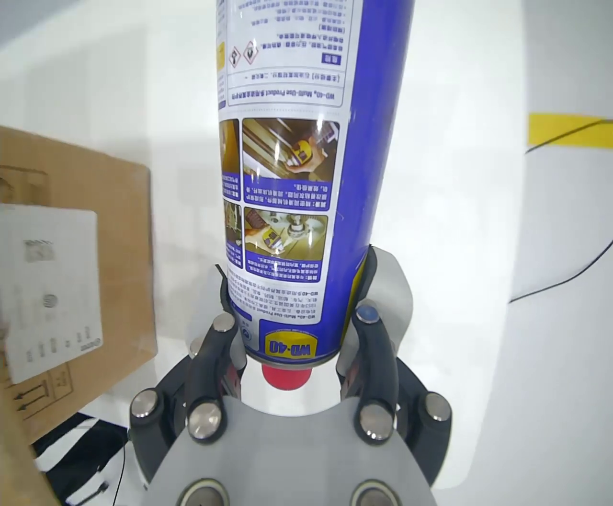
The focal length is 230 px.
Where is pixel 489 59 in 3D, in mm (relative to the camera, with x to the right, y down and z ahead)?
(167, -172, 190)

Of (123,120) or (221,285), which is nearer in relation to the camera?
(221,285)

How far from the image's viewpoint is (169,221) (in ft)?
0.882

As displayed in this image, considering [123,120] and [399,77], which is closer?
[399,77]

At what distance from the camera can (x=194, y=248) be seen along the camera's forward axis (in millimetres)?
268

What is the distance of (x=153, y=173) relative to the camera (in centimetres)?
26.4

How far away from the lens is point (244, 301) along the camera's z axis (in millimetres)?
90

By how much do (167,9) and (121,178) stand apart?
19.8 centimetres

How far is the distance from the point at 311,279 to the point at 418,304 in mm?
191

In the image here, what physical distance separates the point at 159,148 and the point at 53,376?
0.771 ft

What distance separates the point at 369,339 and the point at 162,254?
27.6 centimetres

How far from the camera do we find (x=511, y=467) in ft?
2.357

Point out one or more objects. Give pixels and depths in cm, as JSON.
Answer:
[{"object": "blue spray can", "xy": [307, 158], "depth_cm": 6.8}]

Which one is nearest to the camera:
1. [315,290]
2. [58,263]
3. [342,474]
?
[342,474]

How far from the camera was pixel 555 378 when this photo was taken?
2.227 feet

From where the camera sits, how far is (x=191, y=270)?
272 mm

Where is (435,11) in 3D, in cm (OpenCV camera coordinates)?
(12.1, -21.8, 19.1)

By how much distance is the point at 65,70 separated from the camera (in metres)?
0.274
